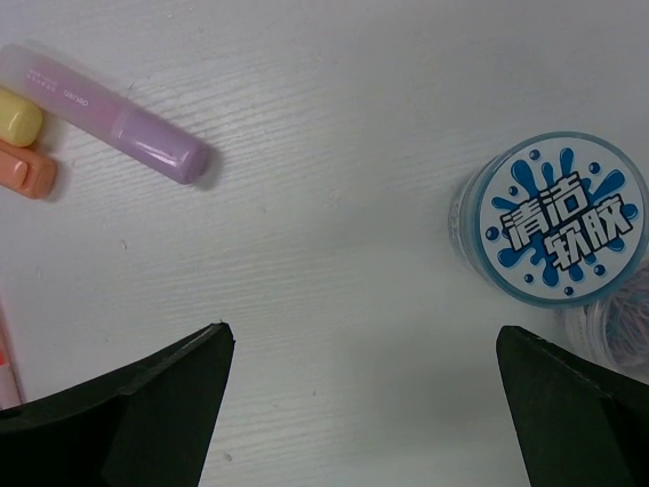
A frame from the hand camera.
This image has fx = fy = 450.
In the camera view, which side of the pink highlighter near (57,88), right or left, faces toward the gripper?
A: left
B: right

B: right

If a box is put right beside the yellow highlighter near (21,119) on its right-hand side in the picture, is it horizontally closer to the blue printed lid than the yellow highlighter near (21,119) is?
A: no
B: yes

B: yes

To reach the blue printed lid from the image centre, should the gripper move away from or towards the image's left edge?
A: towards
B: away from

B: away from

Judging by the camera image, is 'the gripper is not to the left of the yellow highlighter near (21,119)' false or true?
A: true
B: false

A: true

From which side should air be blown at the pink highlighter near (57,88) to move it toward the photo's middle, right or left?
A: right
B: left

B: left

